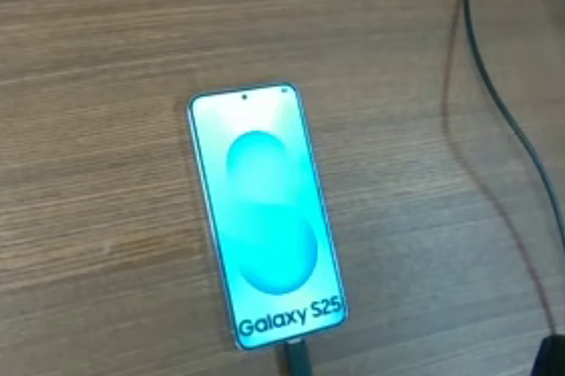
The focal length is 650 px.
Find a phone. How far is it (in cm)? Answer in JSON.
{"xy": [268, 220], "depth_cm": 37.7}
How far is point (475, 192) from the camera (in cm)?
43.4
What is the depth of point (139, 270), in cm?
35.7
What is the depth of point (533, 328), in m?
0.43
